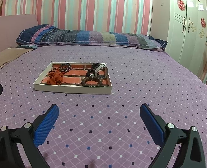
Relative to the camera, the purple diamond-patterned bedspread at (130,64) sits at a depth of 69cm.
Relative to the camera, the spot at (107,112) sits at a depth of 32cm.
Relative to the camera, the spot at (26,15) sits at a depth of 98cm.
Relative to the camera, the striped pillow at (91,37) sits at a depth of 111cm.
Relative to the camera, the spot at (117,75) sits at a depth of 54cm.
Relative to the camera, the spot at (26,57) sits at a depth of 67cm.
